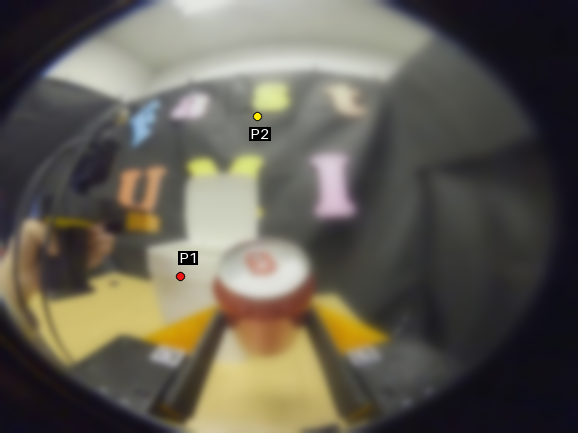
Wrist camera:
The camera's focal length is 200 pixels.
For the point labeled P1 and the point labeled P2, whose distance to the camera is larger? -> The point labeled P2.
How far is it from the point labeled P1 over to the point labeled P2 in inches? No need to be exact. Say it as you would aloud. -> Thirty-four inches.
